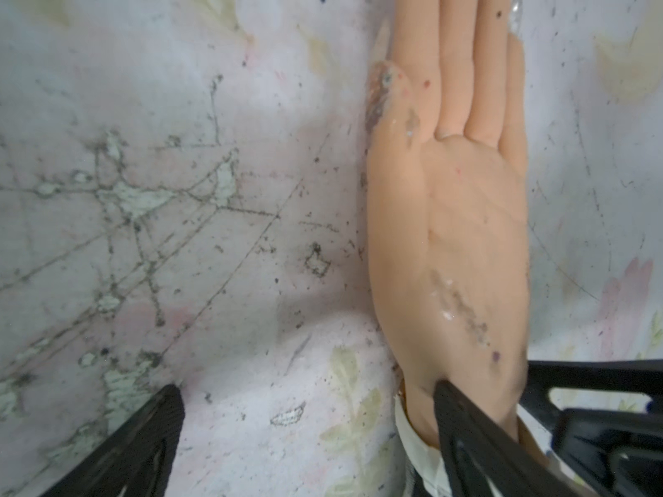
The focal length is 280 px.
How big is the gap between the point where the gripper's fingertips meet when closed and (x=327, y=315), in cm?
3.1

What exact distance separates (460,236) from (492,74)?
0.198ft

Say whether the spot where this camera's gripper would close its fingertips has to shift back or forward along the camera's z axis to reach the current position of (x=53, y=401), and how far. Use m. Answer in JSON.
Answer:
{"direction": "back", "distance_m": 0.022}

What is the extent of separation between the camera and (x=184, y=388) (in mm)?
92

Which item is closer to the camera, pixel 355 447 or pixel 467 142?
pixel 467 142

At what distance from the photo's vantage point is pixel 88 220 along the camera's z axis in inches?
2.79

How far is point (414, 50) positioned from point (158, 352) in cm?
12.7

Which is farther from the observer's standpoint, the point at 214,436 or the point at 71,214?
the point at 214,436

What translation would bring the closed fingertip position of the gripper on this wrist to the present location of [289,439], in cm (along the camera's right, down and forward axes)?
(-1.0, 2.7, 2.2)

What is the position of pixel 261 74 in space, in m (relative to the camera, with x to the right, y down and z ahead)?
(-0.023, -0.052, 0.087)

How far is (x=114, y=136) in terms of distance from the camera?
0.231ft

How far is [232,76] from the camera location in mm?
82

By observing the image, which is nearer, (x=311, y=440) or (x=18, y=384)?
(x=18, y=384)

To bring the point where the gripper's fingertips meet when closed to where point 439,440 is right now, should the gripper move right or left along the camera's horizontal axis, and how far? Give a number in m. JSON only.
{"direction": "right", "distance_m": 0.044}

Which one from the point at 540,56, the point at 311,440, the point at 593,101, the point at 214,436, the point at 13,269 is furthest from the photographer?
the point at 593,101

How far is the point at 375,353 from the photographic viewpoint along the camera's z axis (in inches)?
5.25

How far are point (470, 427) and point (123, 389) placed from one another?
0.102 metres

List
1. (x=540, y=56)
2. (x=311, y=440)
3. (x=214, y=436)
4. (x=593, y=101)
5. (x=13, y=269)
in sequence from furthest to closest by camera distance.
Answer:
(x=593, y=101) → (x=540, y=56) → (x=311, y=440) → (x=214, y=436) → (x=13, y=269)

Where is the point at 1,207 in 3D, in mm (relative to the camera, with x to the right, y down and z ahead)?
(-82, -10, 62)

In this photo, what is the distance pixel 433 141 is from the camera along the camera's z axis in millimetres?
105

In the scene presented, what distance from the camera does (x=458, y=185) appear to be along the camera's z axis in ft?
0.341

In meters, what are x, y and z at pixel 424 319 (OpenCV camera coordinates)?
(0.031, 0.022, 0.097)

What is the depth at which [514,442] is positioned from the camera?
73 mm

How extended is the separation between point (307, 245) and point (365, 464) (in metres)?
0.112

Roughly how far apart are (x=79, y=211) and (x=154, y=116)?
0.104 feet

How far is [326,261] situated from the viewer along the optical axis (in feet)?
0.364

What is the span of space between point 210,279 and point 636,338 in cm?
40.5
